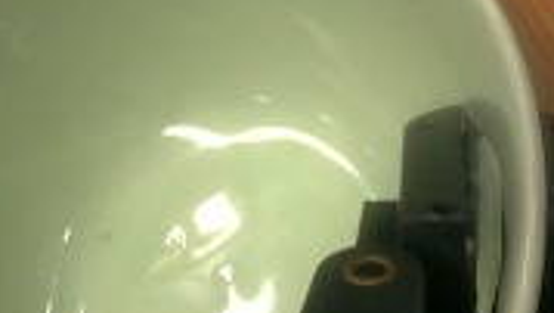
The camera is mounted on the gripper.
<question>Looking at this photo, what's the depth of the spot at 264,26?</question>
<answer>138 millimeters.</answer>
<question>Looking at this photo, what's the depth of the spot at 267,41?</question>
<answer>140 millimeters.</answer>
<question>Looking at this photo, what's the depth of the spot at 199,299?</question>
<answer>136 millimeters.</answer>
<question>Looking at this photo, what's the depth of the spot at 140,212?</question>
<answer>156 millimeters.</answer>
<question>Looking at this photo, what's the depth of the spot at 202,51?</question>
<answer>149 millimeters.</answer>
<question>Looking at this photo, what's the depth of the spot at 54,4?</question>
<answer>139 millimeters.</answer>
